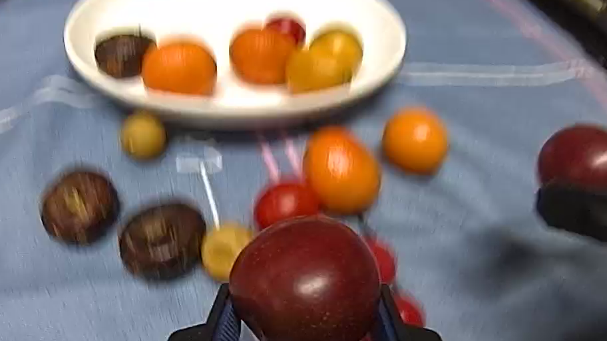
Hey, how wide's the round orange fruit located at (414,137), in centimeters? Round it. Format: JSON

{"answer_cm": 4}

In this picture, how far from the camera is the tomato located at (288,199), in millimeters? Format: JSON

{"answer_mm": 189}

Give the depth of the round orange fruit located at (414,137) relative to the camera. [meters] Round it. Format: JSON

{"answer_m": 0.22}

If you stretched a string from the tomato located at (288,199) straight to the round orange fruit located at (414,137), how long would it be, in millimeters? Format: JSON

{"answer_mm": 83}

